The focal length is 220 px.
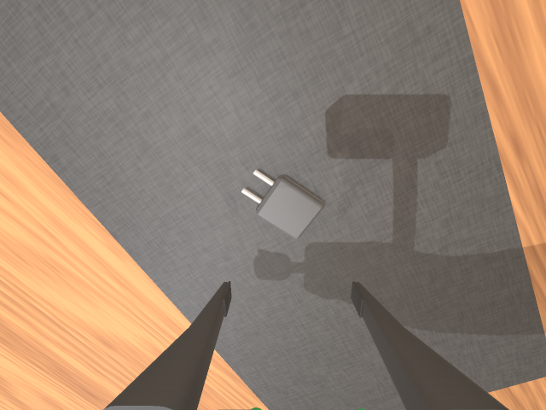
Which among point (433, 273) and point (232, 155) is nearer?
point (232, 155)

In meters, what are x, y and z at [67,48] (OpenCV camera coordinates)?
(-0.152, -0.116, 0.166)

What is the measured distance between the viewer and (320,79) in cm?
16.7

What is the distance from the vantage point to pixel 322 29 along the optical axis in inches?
6.15

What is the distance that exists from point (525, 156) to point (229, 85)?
9.53 inches

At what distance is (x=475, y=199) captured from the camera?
19.3 centimetres

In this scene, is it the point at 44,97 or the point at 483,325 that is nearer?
the point at 44,97

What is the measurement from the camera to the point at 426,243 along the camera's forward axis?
0.21 meters

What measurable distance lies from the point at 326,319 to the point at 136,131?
10.23 inches

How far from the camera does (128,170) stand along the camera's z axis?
19.6 cm

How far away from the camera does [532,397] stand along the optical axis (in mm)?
275

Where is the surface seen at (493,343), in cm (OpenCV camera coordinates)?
(24.5, 15.4, 24.8)

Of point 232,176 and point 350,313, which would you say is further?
point 350,313

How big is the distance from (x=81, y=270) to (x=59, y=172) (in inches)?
4.12

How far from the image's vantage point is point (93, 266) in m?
0.23

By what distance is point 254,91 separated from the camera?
0.17 m

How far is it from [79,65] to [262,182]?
6.46 inches

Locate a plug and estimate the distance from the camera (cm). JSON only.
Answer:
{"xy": [287, 205], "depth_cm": 18.4}
